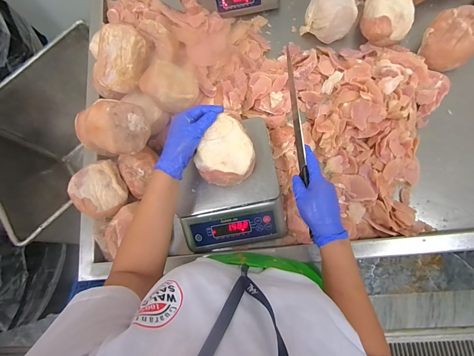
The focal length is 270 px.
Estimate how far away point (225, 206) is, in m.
0.564
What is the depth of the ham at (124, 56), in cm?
66.1
